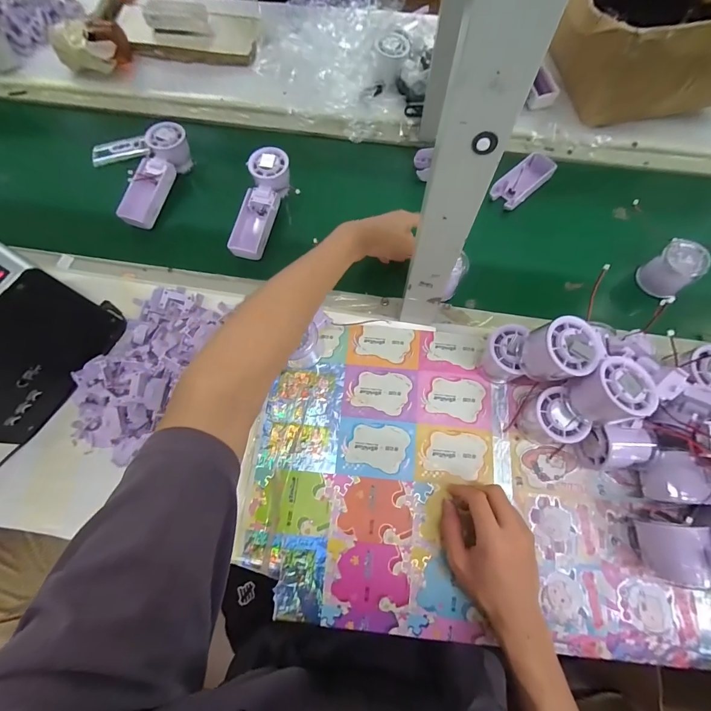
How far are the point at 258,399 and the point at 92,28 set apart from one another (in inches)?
30.21

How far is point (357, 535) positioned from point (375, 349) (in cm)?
21.6

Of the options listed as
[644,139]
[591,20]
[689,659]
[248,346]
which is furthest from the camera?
[644,139]

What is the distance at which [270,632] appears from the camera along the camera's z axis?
17.81 inches

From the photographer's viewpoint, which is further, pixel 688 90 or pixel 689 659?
pixel 688 90

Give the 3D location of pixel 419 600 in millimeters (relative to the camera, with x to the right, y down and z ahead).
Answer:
(68, 257, 364)

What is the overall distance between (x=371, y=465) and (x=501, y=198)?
453mm

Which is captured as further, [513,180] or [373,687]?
[513,180]

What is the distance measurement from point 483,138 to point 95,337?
457 millimetres

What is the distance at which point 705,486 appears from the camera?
0.34 metres

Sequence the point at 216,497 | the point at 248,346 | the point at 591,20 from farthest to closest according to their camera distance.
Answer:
the point at 591,20 → the point at 248,346 → the point at 216,497

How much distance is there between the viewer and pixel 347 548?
14.79 inches

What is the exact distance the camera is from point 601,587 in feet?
1.19

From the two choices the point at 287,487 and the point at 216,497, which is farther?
the point at 287,487

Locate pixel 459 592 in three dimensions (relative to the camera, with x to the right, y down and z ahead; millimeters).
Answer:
(109, 249, 364)

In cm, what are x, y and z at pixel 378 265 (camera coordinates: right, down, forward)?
(3.4, -13.7, 52.5)

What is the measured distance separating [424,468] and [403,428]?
0.05 m

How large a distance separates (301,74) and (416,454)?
2.056 feet

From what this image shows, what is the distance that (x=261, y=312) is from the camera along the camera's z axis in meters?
0.28

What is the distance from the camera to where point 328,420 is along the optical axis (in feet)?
1.37

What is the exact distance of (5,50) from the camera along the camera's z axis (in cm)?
62.5

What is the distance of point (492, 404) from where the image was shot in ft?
1.40

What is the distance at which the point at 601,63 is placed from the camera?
51.8 cm
